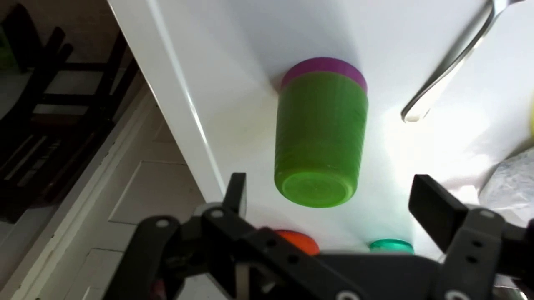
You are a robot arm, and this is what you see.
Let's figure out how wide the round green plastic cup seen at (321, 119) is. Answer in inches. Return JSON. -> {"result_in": 2.5}
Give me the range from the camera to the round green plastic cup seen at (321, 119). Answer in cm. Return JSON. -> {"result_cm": 20.8}
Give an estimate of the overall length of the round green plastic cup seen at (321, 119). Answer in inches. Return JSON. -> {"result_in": 4.5}
